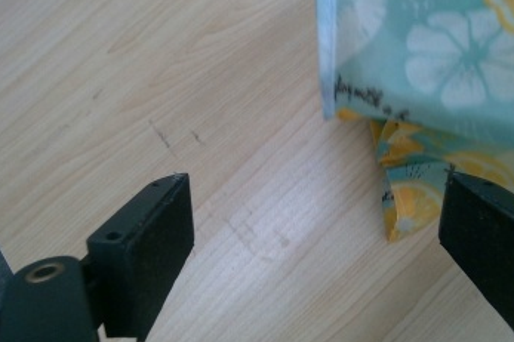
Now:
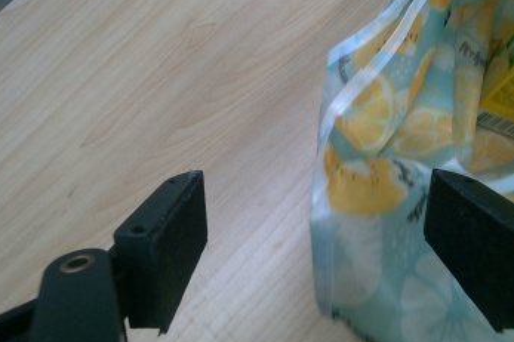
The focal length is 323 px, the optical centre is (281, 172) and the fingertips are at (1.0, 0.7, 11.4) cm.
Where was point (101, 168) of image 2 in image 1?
[127, 72]
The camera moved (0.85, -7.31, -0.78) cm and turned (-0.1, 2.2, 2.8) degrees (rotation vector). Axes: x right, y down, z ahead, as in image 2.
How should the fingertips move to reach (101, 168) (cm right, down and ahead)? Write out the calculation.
Match in image 1: (127, 72)
Lens distortion: small
With the camera's turn undone = (127, 72) rotated by (0.1, -2.2, -2.8) degrees = (107, 78)
Disparity in y = 78 - 168 = -90 px
Pixels from centre = 78 - 172 = -94 px
Depth = (focal length * move down - pixels from centre * move ahead) / disparity = (323 * (-7.31) - (-94) * (-0.78)) / (-90) = (-2361.13 - 73.32) / (-90) = -2434.45 / (-90) = 27.0 cm
Right of the camera ~ -15.2 cm
Down from the camera ~ -0.3 cm
Offset = (right, down, depth) - fingertips = (-15.2, -0.3, 27.0) - (1.0, 0.7, 11.4) = (-16.2, -1.0, 15.6) cm
Between the fingers? no
